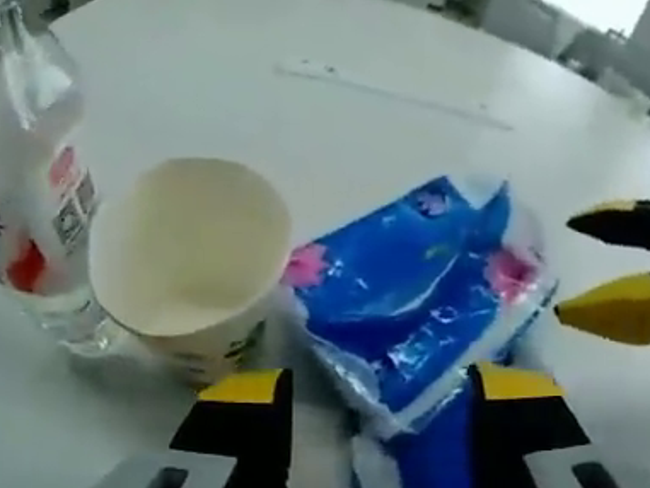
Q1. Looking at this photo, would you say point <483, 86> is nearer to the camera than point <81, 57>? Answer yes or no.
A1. no

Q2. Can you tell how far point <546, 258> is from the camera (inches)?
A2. Approximately 9.9 in.

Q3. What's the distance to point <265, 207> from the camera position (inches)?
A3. Around 4.9 in.

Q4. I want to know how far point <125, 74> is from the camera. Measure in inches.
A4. It's about 12.4 in away.

